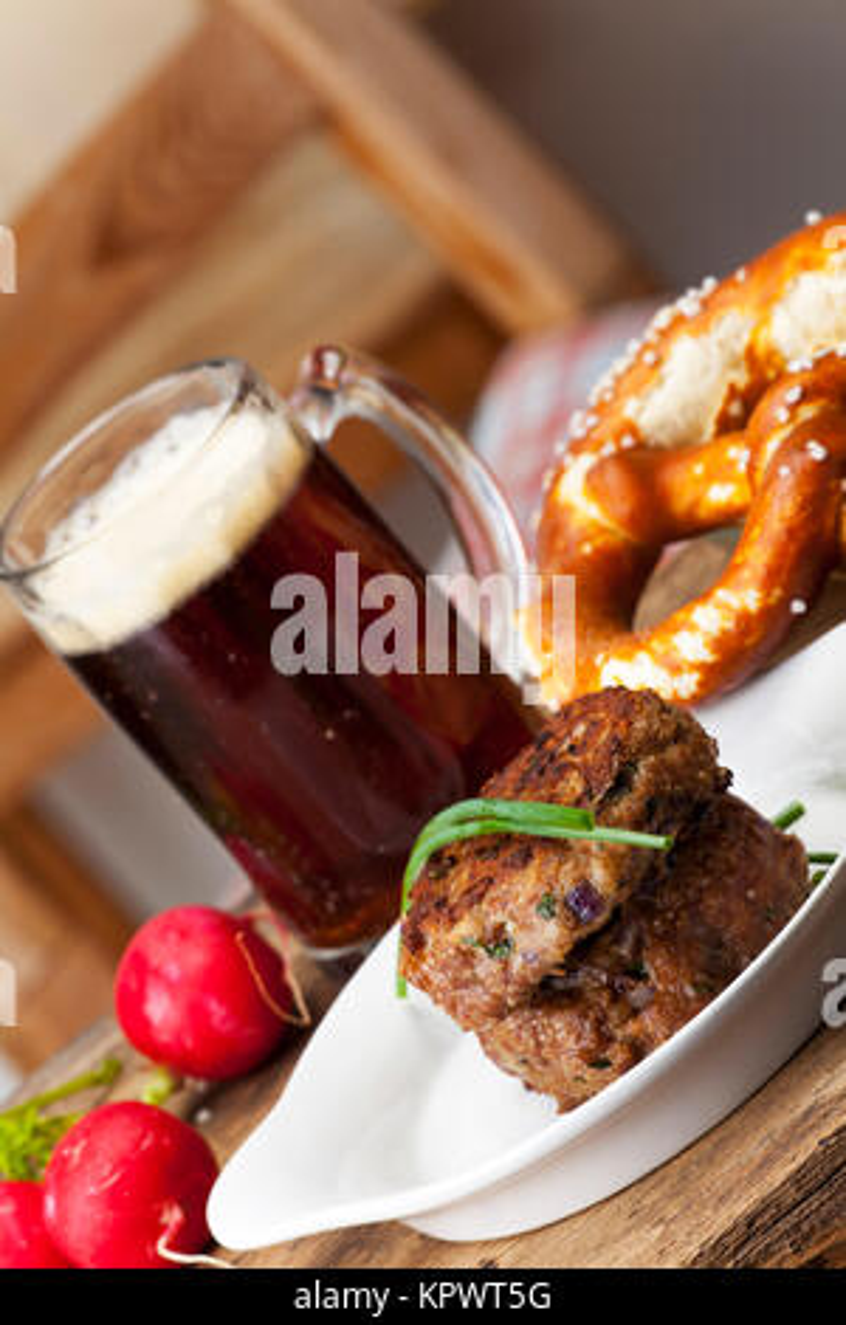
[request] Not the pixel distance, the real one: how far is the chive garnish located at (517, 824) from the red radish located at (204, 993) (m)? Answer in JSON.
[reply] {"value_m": 0.176}
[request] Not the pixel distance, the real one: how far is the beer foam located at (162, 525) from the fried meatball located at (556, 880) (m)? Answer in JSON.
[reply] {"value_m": 0.153}
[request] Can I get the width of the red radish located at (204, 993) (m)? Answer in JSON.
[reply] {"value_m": 0.039}
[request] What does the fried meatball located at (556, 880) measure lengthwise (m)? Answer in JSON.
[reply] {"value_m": 0.068}
